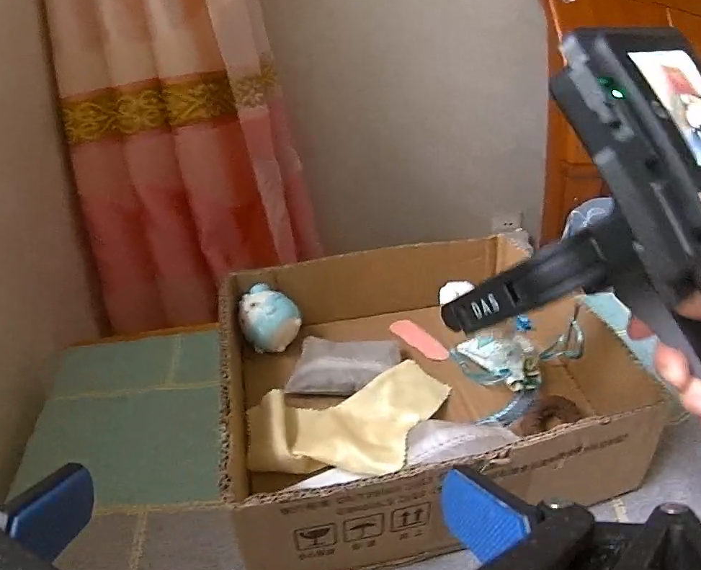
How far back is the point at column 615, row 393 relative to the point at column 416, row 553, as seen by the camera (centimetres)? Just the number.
5.3
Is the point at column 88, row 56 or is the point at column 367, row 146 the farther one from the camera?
point at column 367, row 146
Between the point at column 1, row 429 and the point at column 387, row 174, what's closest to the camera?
point at column 1, row 429
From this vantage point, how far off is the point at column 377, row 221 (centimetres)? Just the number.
123.6
